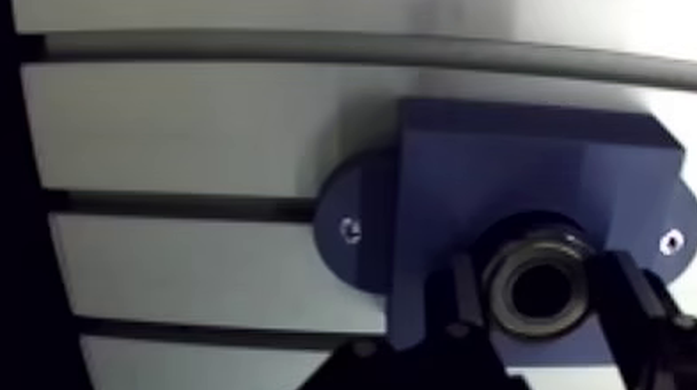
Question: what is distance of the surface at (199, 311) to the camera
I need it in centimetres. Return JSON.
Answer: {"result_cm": 22.2}

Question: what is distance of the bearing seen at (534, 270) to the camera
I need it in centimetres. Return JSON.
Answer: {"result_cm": 17.4}

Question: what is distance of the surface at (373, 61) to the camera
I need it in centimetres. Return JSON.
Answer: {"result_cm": 18.5}

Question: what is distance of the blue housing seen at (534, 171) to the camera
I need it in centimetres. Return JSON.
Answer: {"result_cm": 16.8}

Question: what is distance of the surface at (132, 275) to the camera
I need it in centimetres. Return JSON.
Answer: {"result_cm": 21.7}

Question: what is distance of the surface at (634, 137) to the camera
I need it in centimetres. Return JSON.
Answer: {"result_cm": 16.8}

